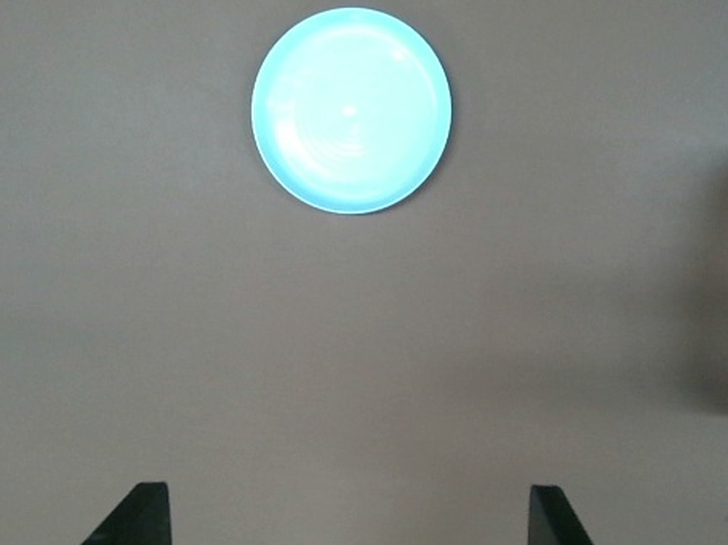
**Question:** Judging by the image, how wide do you think the blue plate is? Tell me briefly.
**Answer:** Around 18.4 cm, I'd say.

